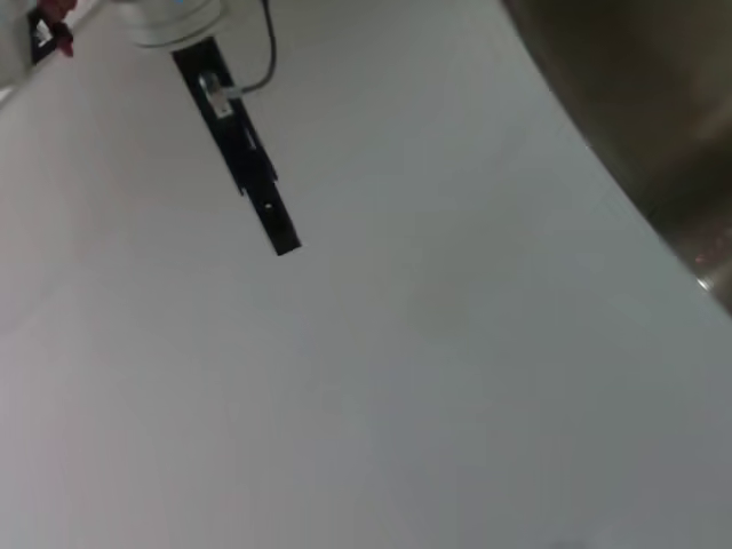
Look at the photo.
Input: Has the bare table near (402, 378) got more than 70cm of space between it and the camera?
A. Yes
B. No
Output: B
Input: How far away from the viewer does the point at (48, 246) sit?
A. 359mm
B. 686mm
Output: B
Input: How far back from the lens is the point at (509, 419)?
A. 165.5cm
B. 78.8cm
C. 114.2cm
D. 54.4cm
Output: D
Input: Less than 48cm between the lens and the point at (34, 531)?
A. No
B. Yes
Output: A
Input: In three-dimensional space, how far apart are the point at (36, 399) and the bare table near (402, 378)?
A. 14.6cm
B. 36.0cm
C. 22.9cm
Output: B
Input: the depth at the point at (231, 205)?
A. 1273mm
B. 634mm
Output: B
